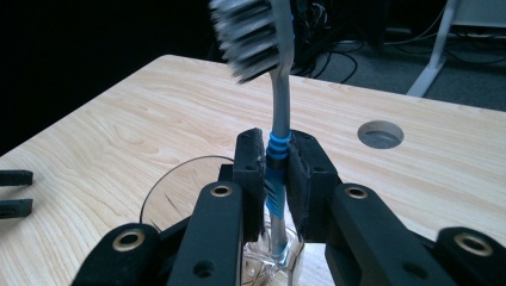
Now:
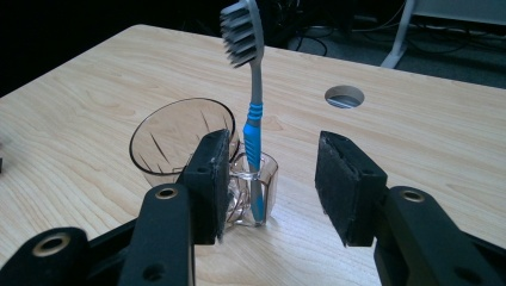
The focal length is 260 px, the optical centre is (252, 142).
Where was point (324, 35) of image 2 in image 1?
[353, 49]
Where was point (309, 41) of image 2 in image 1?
[338, 56]
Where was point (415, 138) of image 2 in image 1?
[471, 190]
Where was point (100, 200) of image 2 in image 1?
hidden
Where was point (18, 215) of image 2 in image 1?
[41, 262]
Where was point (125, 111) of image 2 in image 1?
[149, 148]
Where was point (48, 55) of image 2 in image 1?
[86, 84]
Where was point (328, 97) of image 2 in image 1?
[362, 133]
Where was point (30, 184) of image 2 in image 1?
[55, 226]
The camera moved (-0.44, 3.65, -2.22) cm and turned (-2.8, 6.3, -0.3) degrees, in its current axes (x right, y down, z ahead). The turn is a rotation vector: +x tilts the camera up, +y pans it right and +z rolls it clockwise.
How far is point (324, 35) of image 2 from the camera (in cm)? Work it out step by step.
In image 1: (353, 49)
Lens distortion: small
Corrected for the turn = (353, 49) rotated by (2.8, -6.3, 0.3) degrees = (323, 38)
Parallax in y = 38 − 35 = 3 px, too small to triangulate
Depth by eye ≈ 178.6 cm
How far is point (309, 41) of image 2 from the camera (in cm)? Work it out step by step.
In image 1: (338, 56)
Lens distortion: small
Corrected for the turn = (338, 56) rotated by (2.8, -6.3, 0.3) degrees = (309, 45)
Parallax in y = 45 − 41 = 4 px, too small to triangulate
Depth by eye ≈ 175.3 cm
